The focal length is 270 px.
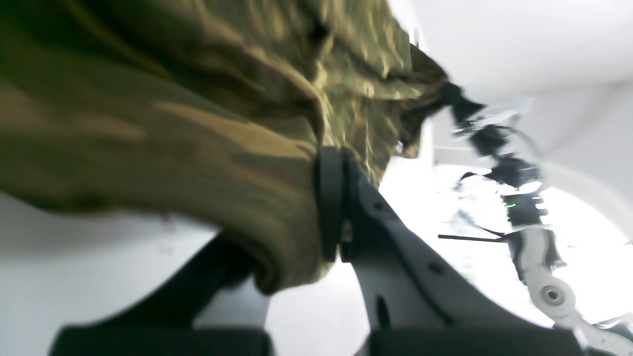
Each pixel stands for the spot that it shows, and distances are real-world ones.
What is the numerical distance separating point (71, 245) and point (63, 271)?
0.039 feet

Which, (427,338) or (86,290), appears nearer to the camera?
(427,338)

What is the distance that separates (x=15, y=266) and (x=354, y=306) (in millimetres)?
331

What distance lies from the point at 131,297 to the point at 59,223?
52 mm

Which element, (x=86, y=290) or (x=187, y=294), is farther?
(x=86, y=290)

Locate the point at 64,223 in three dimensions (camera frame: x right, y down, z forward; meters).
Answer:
(-0.123, 0.020, 0.127)

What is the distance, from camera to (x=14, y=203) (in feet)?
0.373

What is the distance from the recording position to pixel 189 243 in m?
0.171

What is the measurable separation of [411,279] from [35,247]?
161 millimetres

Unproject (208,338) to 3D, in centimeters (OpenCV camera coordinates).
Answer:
(-1.7, 2.4, 4.0)

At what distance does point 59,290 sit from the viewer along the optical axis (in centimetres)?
12.4

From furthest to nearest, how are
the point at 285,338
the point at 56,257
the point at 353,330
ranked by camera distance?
the point at 353,330
the point at 285,338
the point at 56,257

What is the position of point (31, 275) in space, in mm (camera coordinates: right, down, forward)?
(-130, 42, 118)

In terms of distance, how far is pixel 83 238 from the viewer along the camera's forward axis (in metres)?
0.132

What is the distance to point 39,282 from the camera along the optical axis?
119 mm

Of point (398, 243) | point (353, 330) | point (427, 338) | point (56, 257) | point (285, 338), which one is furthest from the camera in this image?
point (353, 330)

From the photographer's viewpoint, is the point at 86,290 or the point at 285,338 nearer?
the point at 86,290

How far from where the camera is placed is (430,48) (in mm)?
1092

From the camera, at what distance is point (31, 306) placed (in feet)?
0.384

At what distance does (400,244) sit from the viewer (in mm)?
70

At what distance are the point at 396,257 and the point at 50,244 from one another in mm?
155

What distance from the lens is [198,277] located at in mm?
63
